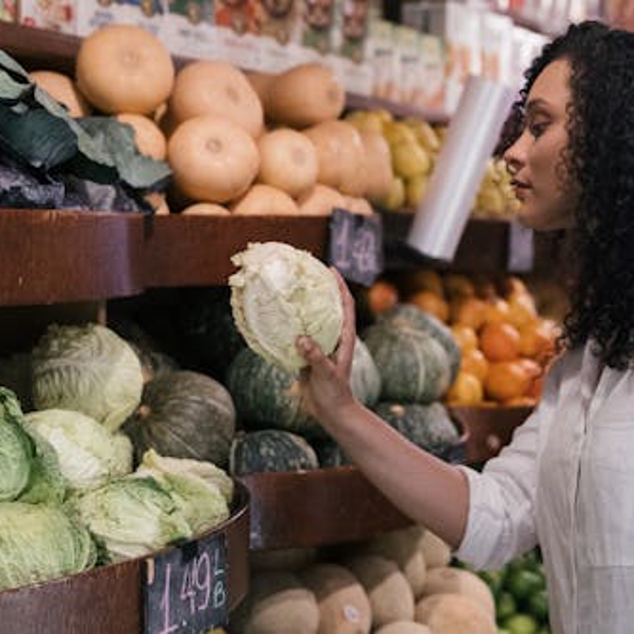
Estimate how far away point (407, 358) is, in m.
2.924
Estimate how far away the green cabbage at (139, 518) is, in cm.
177.3
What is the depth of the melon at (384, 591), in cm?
284.4
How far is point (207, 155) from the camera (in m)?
2.631
